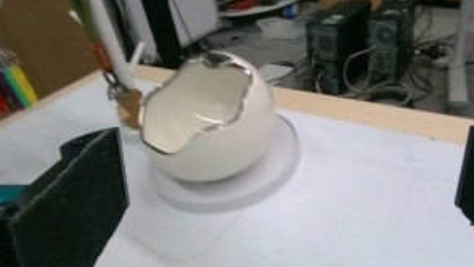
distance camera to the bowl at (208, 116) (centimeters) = 39.4
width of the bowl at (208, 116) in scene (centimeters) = 12.2
